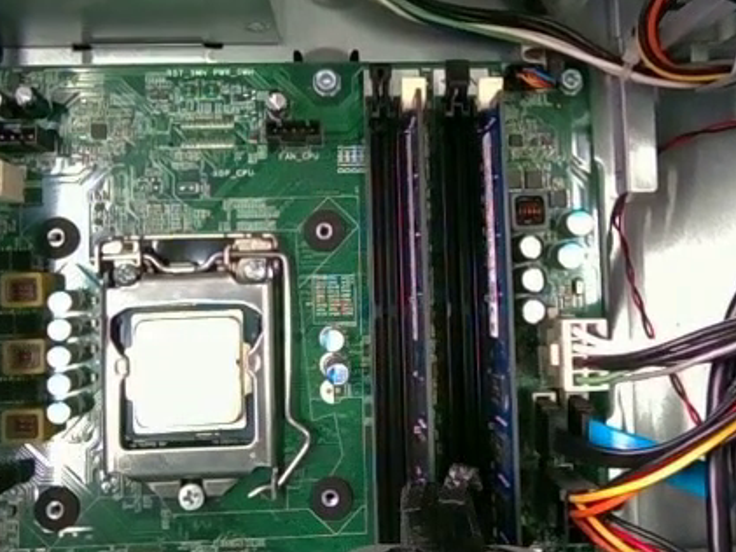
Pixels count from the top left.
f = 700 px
Question: If I'm looking through this camera, how far away is point [701, 208]?
Answer: ~219 mm.

Question: Measure how far the processor socket near [191, 371] and the green motherboard near [187, 144] are from each other.
Answer: ~64 mm.

Question: What's the range from the camera to the green motherboard near [187, 144]?
Answer: ~199 mm.

Question: how far point [551, 360] from point [137, 400]
Answer: ~112 mm.

Question: Verify: point [729, 423] has smaller depth from the camera than point [137, 400]. True or false?
Answer: True.

Question: Estimate the camera's range to the processor socket near [191, 371].
Answer: ~192 mm.

Question: Work out how far point [93, 484] is from point [729, 423].
Answer: ~163 mm.

